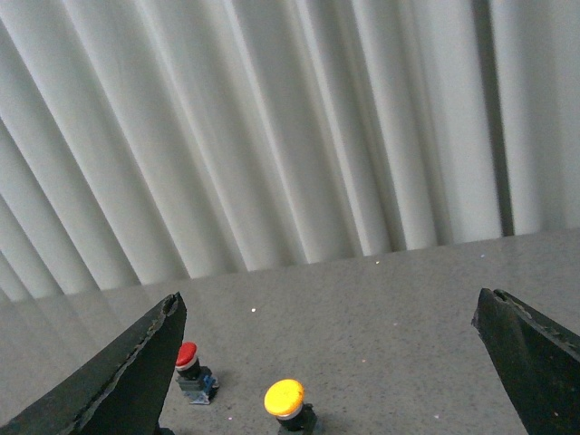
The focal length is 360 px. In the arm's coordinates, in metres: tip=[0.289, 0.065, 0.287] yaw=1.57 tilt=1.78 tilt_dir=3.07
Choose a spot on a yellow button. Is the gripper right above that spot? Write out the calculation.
Yellow button: at (285, 396)
Spot straight below the gripper: below the picture
Offset right in the picture: about -0.076 m
Offset up in the picture: about 0.178 m
Picture right, in the arm's axes = (cos(yaw), sin(yaw)) = (cos(1.57), sin(1.57)) = (0.001, 1.000)
Picture up, in the arm's axes = (-sin(yaw), cos(yaw)) = (-1.000, 0.001)
Move = offset right * picture right + offset up * picture up = -0.076 * (0.001, 1.000) + 0.178 * (-1.000, 0.001) = (-0.178, -0.076) m
New position = tip + move = (0.289, 0.065) + (-0.178, -0.076) = (0.111, -0.011) m
Distance to move = sqrt((-0.178)^2 + (-0.076)^2) = 0.194 m
Lined up (within 0.02 m)? 0.194 >= 0.02, so no
